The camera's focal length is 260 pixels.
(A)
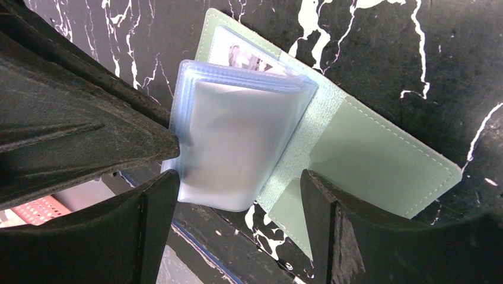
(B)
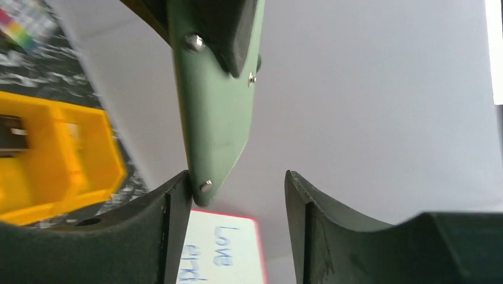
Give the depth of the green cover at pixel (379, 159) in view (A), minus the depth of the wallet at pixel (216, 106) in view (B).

2.1cm

